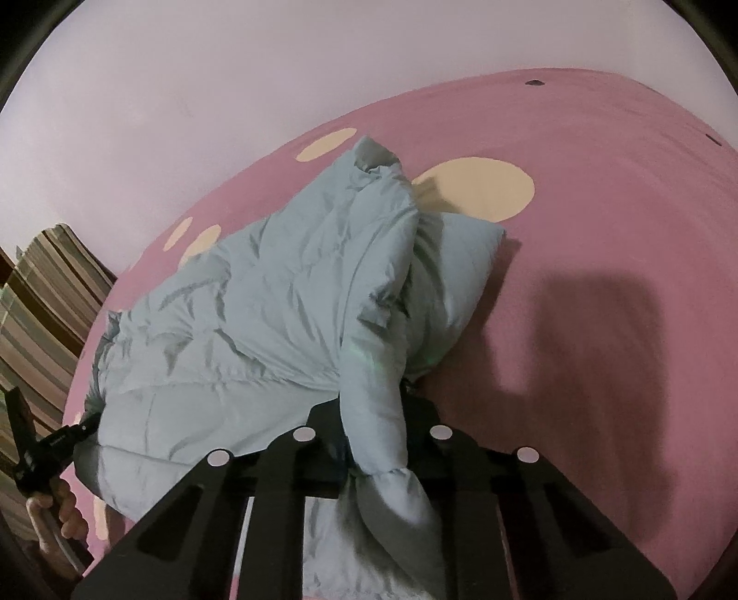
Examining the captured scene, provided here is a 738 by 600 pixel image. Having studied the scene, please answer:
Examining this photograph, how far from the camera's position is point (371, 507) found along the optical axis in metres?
0.065

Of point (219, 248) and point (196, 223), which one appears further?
point (196, 223)

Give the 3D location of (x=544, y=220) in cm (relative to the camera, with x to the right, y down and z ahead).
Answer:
(11.5, -6.0, 15.8)

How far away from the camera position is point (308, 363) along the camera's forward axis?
14.8cm

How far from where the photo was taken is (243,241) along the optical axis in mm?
233

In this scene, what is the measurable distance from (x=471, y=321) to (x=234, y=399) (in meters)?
0.155

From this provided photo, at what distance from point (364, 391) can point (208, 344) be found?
169 mm

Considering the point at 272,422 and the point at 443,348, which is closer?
the point at 443,348

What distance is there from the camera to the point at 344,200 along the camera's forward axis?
0.174 meters

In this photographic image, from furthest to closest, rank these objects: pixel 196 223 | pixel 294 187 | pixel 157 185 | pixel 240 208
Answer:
pixel 157 185
pixel 196 223
pixel 240 208
pixel 294 187

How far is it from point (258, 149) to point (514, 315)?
632 millimetres

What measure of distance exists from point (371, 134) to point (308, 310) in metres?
0.314

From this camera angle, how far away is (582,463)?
0.271 feet

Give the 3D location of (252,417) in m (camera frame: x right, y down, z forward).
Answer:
(-0.074, 0.067, 0.154)

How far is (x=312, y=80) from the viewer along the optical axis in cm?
41.9

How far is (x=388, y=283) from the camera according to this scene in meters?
0.106

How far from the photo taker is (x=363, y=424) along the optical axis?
0.249 feet

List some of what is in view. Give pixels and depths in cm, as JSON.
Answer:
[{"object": "jacket", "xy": [276, 300], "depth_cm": 17.2}, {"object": "bed cover", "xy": [599, 323], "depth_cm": 11.0}]
